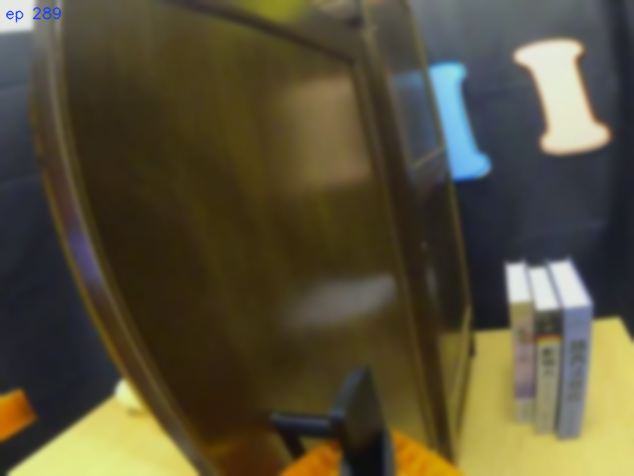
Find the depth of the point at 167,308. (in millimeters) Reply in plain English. The point at 167,308 is at a depth of 120 millimeters.
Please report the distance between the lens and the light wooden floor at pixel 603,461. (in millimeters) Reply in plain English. The z-distance from the camera to the light wooden floor at pixel 603,461 is 333 millimeters.
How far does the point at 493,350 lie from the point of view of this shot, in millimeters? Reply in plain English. Measured from the camera, the point at 493,350 is 695 millimeters away.
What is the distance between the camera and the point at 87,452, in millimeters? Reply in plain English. The point at 87,452 lies at roughly 635 millimeters from the camera.
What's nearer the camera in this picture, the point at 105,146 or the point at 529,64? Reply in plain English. In this photo, of the point at 105,146 and the point at 529,64, the one closer to the camera is the point at 105,146.
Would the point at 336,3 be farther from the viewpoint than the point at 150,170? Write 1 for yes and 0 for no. 1
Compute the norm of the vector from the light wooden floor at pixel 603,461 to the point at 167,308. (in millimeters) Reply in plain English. A straight line from the light wooden floor at pixel 603,461 to the point at 167,308 would be 550 millimeters long.
